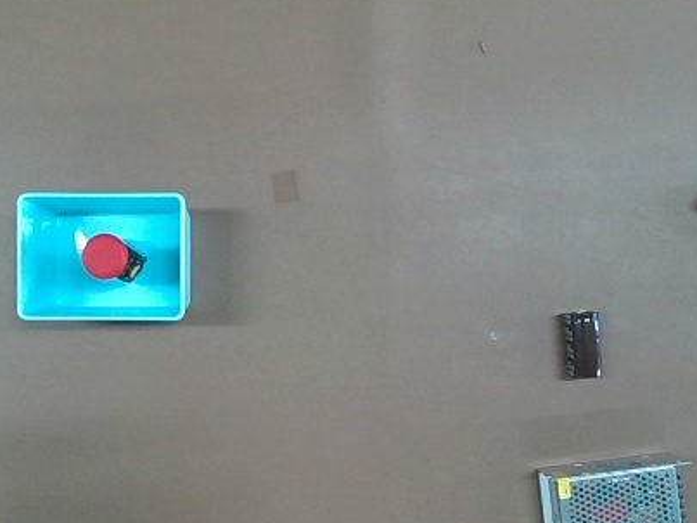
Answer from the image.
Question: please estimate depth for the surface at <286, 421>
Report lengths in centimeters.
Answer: Maybe 63.2 centimeters.

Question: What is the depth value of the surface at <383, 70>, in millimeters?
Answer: Roughly 652 millimeters from the viewpoint.

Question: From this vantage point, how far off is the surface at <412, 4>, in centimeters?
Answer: Estimated at 65.7 centimeters.

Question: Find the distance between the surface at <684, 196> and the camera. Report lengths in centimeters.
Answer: Maybe 66.9 centimeters.

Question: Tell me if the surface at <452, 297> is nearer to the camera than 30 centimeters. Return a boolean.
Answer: False

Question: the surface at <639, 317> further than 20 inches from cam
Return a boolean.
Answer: True

